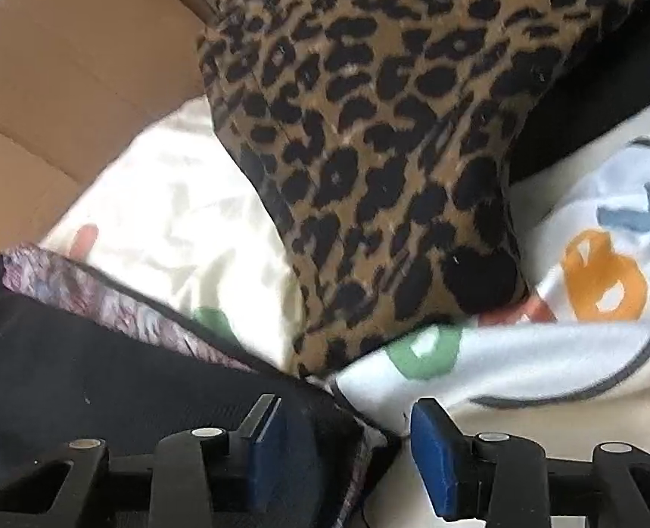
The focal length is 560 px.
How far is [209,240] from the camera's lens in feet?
1.13

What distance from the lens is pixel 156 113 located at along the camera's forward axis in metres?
0.52

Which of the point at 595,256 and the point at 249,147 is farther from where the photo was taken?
the point at 249,147

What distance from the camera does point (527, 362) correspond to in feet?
0.55

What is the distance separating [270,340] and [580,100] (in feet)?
0.57

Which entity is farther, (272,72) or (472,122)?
(272,72)

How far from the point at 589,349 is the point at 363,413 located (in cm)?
8.3

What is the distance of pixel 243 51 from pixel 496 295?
197mm

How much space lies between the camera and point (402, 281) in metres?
0.20

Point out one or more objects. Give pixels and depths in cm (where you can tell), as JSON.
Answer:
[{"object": "leopard-print cloth", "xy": [399, 104], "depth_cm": 23.2}, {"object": "black garment", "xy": [74, 377]}]

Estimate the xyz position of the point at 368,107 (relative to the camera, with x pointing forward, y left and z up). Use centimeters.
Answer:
(23.9, -1.8, 6.9)

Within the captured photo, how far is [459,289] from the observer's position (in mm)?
188

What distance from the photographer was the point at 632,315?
0.17m

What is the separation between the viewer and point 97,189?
1.694ft

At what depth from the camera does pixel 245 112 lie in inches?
10.63

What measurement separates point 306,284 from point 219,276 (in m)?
0.08

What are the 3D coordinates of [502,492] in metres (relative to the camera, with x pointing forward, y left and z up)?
(0.074, -0.026, -0.034)

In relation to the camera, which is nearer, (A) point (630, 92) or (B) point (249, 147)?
(A) point (630, 92)
